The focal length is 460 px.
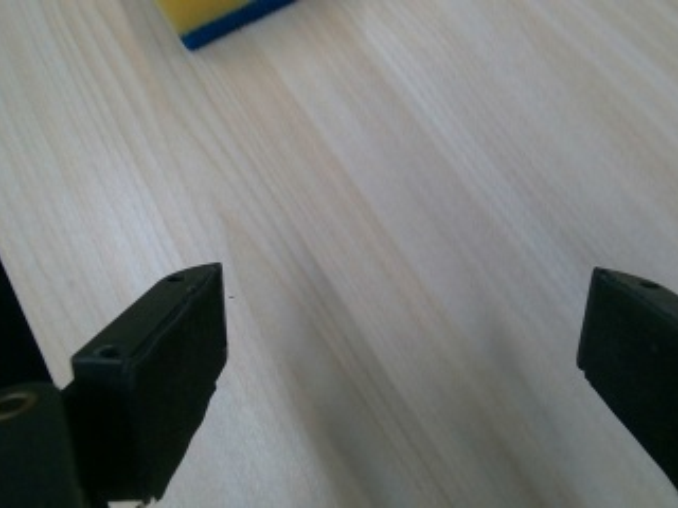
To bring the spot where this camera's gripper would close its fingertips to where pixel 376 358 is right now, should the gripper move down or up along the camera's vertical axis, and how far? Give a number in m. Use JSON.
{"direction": "down", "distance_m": 0.023}

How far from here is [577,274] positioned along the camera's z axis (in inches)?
5.07

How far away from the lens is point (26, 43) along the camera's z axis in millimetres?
173

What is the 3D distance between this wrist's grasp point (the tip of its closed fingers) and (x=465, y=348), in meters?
0.034

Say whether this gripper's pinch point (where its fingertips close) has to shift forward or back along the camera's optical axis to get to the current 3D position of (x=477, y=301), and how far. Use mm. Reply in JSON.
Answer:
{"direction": "forward", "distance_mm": 19}

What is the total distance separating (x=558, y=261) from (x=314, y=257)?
0.234 feet

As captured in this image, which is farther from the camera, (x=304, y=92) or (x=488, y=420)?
(x=304, y=92)

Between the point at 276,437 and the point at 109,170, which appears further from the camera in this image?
the point at 109,170

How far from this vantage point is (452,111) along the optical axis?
0.146m

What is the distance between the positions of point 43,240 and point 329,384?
104 millimetres

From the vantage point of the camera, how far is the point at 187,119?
157 mm

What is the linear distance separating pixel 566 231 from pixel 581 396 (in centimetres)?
4.6

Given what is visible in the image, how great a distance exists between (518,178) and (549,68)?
0.040 m

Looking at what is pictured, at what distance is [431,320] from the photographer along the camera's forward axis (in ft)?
0.430

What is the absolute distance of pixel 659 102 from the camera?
13.8 cm

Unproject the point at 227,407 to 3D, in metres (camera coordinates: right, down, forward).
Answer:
(-0.031, 0.044, 0.132)

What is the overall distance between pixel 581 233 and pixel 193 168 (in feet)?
0.400

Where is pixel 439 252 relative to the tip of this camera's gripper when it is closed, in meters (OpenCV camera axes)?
(0.016, -0.007, 0.023)

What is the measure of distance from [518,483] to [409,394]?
0.036 m

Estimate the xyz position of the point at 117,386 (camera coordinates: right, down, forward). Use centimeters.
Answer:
(-2.9, 1.7, 6.1)

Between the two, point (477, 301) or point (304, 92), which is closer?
point (477, 301)

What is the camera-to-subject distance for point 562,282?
0.129 metres

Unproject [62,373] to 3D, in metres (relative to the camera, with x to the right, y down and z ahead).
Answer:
(-0.081, 0.035, 0.138)

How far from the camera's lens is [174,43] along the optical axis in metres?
0.165

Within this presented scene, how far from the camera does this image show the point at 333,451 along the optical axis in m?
0.126
